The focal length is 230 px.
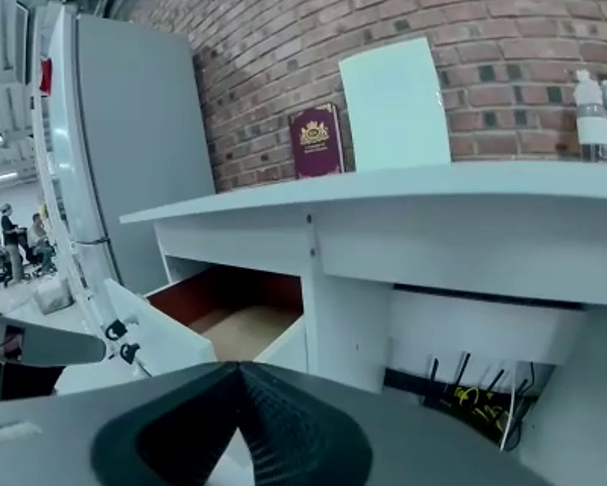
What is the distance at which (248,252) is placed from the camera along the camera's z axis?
0.823 ft

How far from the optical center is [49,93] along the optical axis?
43.7cm

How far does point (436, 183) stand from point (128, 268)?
779 mm

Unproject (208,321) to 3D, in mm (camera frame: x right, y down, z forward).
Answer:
(-188, 162, 426)

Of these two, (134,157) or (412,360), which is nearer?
(134,157)

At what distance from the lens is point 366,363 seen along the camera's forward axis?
453mm

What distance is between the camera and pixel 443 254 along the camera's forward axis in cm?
16.6

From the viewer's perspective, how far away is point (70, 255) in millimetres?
710

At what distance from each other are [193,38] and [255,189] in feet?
3.898

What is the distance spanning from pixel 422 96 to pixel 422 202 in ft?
1.584

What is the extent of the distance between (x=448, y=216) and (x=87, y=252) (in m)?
0.902

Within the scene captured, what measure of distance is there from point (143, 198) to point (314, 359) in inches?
27.83

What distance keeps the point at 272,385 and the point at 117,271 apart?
723mm

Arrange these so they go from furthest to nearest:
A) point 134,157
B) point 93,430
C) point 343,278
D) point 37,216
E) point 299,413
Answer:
point 37,216 > point 134,157 > point 343,278 > point 299,413 > point 93,430

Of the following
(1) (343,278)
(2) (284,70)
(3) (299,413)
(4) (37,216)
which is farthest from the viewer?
(4) (37,216)

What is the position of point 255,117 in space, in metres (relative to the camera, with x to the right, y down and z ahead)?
(-0.157, -0.461, 0.773)

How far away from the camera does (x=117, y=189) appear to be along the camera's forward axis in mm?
540

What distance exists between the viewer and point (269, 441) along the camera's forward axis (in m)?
0.077

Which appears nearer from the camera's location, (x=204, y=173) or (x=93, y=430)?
(x=93, y=430)

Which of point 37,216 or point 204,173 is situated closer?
point 204,173

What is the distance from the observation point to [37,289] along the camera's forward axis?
1213mm

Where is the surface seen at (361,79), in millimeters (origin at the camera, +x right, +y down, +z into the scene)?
(167, -408, 530)

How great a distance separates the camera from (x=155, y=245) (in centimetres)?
66.7
